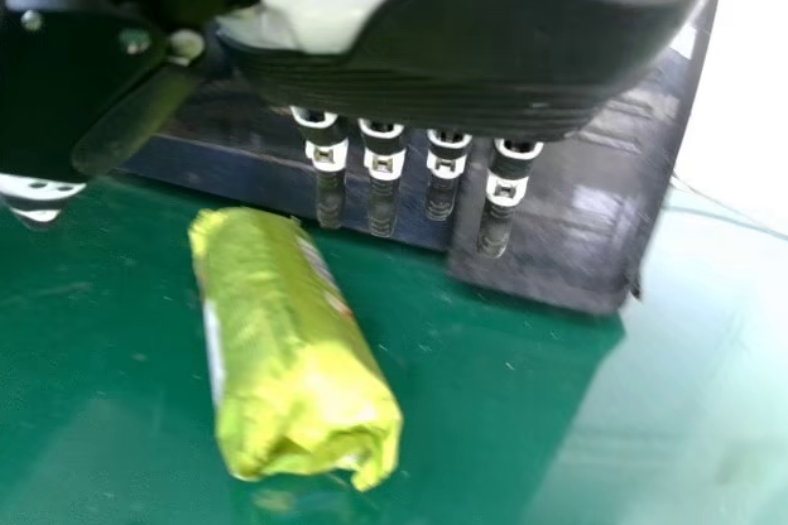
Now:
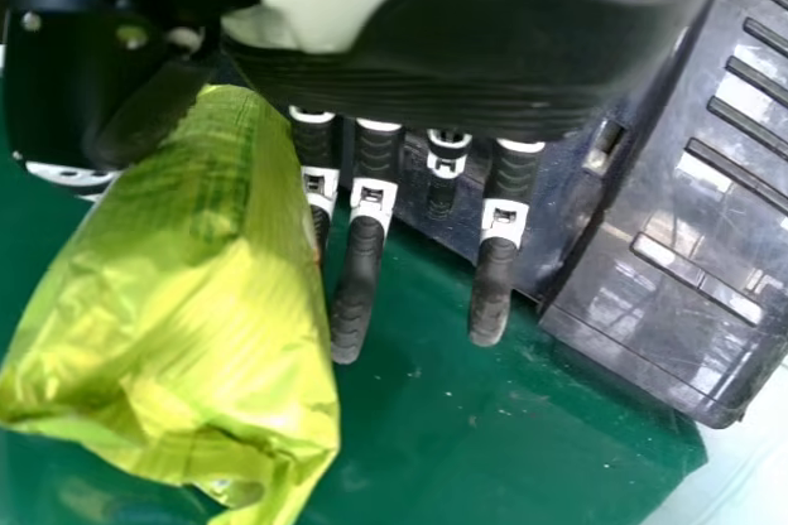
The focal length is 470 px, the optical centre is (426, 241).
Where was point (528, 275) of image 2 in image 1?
[434, 237]
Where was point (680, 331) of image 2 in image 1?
[549, 251]
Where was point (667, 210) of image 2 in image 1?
hidden
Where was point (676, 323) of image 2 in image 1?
[544, 246]
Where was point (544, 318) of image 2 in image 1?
[449, 270]
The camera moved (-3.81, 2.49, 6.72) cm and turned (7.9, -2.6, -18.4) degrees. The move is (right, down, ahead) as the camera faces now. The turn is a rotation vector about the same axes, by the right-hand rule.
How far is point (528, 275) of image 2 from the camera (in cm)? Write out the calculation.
Same point in image 1: (434, 237)
Lens distortion: small
Corrected for the turn = (434, 237) rotated by (-7.9, 2.6, 18.4) degrees = (446, 307)
Disparity in x = 446 - 528 = -82 px
Pixels from centre = 446 - 426 = 20 px
Depth = (focal length · move right - pixels from centre · move ahead) / disparity = (470 · (-3.81) - 20 · 6.72) / (-82) = (-1790.7 - 134.4) / (-82) = -1925.1 / (-82) = 23.5 cm
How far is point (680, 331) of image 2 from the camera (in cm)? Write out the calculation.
Same point in image 1: (549, 251)
Lens distortion: too large to triangulate
Depth by eye ≈ 18.2 cm
